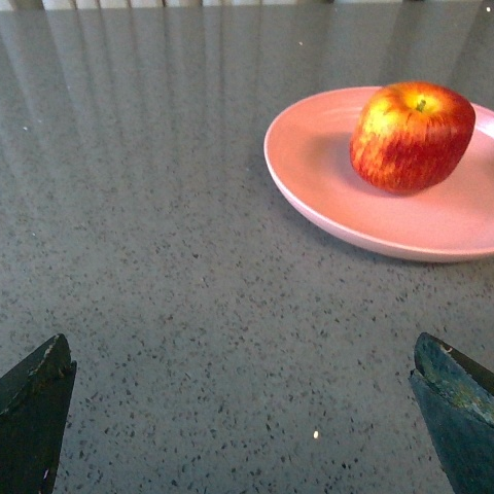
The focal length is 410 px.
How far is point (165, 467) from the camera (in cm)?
17.7
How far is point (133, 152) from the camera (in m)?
0.35
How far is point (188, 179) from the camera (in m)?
0.32
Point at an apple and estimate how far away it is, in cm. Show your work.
Position in the image: (411, 135)
Edges: (388, 192), (434, 84)
Size in pixels = √((434 - 388)² + (192 - 84)²) = 117 px
Real size ≈ 7.4 cm
Depth = focal length × real size / size in pixels = 410 × 7.4 / 117 = 25.9 cm
